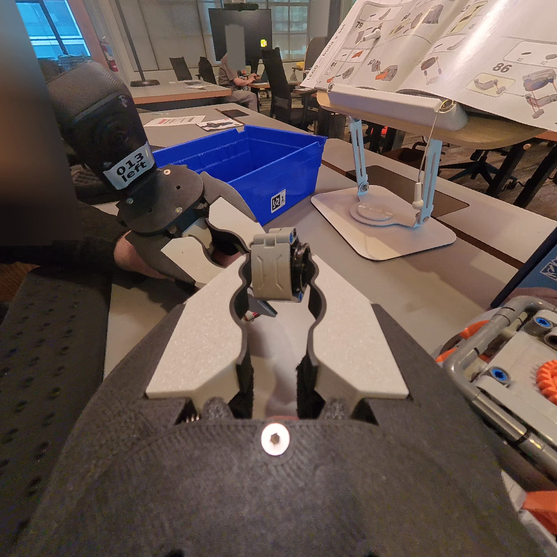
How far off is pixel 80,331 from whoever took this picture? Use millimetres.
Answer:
Around 243 mm.
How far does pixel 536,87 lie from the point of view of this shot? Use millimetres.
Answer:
Around 182 mm.
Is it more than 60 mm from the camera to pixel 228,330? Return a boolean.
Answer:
True
